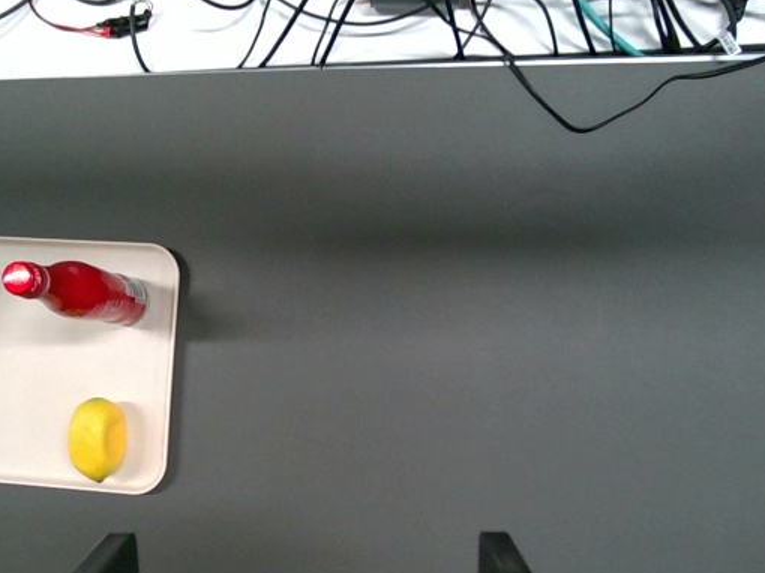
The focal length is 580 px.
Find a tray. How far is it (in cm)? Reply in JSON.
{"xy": [9, 366], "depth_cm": 63.2}
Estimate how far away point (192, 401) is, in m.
0.616
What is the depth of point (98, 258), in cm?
62.8
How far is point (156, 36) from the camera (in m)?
0.633
